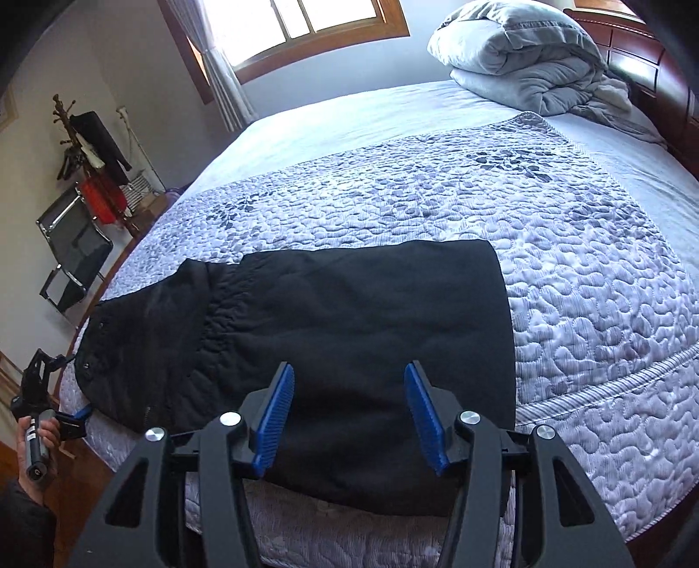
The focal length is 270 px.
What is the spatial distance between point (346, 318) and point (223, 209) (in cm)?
53.6

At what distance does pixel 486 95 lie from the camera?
69.3cm

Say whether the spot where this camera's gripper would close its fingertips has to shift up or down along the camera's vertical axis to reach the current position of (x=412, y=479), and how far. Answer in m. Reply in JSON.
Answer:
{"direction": "down", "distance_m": 0.067}

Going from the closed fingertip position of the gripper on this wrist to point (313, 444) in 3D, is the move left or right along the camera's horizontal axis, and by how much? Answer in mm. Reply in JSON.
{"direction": "left", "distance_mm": 23}

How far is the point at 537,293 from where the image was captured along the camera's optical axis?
0.703ft

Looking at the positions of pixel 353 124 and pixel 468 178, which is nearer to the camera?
pixel 468 178

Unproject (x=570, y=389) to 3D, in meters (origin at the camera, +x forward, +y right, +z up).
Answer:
(0.162, 0.192, -0.080)

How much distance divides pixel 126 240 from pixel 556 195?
105.22 inches

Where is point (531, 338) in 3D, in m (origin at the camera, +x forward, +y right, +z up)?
(0.196, 0.162, -0.036)

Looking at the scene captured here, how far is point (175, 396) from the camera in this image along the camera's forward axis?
0.23m

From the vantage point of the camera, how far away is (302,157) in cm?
69.5

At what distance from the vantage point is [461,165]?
420 millimetres

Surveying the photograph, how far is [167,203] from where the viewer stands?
78.99 inches

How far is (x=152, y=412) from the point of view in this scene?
0.717ft

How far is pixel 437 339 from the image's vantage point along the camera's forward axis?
167 mm

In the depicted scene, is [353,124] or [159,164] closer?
[353,124]

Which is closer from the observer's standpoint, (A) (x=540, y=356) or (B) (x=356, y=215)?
(A) (x=540, y=356)

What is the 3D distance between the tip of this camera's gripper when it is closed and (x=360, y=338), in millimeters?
53

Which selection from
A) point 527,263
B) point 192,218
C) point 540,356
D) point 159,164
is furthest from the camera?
point 159,164

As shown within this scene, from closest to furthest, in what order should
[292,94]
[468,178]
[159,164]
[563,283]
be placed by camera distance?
[563,283] → [468,178] → [292,94] → [159,164]

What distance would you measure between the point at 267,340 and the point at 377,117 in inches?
35.69

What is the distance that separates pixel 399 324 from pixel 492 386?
2.97 inches

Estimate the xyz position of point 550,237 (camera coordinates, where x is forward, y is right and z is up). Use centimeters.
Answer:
(24.8, 24.0, 7.1)

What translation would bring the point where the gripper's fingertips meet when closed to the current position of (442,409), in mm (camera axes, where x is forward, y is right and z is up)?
(-50, 30, 0)

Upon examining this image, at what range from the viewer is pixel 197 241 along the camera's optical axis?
50.4cm

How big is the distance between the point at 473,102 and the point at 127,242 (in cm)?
259.8

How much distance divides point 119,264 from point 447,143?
2.48 m
